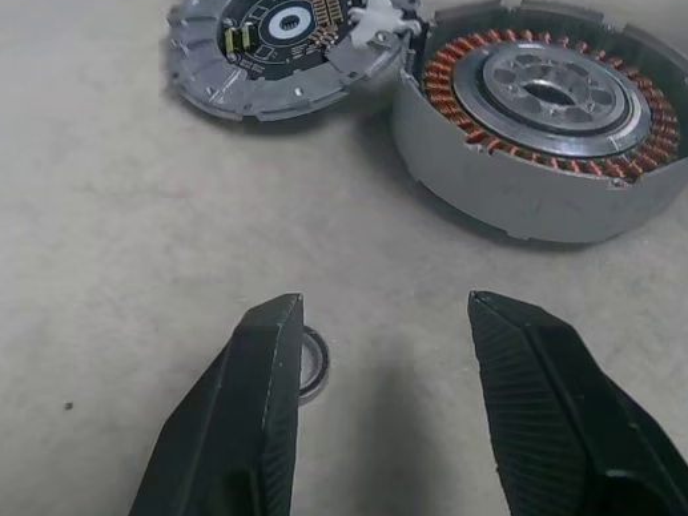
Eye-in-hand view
- camera-to-pixel column 302, row 13 distance: 0.185 metres
- 3D dist pixel column 403, row 150 to pixel column 117, row 377: 0.100 metres
- proximity winner pixel column 117, row 377 vs pixel column 674, row 136: Pixel column 117, row 377
- pixel column 403, row 150 depth value: 0.158 metres
- pixel column 312, row 184 depth estimate: 0.160 metres
